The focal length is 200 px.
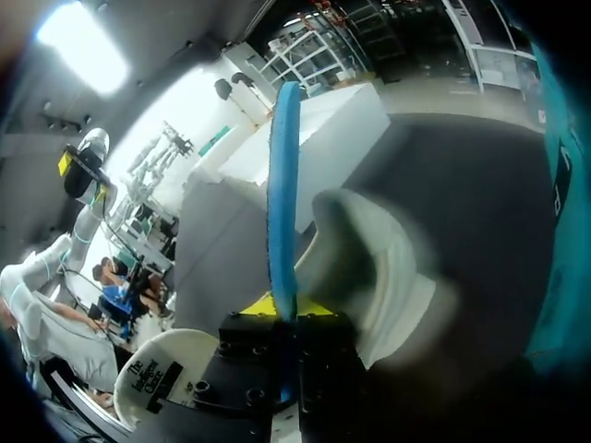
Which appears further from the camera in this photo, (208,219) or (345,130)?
(208,219)

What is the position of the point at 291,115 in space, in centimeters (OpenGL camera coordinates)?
(0.1, 4.5, -7.3)

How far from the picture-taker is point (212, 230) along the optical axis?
1.814 feet

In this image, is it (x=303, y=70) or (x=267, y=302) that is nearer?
(x=267, y=302)

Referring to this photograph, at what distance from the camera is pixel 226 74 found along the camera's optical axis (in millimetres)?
3503

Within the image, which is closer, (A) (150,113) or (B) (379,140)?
(B) (379,140)

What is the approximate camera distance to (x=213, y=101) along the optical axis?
3.581m

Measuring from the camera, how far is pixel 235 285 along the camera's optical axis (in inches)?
12.49

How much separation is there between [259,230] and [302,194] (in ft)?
0.470

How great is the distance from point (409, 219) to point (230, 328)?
20.5 cm

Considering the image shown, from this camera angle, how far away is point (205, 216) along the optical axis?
2.294 feet

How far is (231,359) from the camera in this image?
0.203ft

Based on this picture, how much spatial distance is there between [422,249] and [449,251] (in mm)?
30

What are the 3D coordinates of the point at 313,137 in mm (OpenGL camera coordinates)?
(33, 117, -249)

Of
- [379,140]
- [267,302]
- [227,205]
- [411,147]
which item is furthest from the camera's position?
[227,205]

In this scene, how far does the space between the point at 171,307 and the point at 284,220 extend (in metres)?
2.108

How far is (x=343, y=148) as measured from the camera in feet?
0.912

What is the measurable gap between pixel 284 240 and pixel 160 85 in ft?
16.749

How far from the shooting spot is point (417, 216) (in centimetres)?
18.4

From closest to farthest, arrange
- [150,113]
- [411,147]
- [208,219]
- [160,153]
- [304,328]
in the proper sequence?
[304,328]
[411,147]
[208,219]
[160,153]
[150,113]

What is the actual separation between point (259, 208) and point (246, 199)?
4.06 inches

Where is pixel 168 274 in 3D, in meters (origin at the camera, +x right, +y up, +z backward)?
(-1.211, -0.520, -1.631)

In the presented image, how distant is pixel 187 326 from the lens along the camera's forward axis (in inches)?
13.05
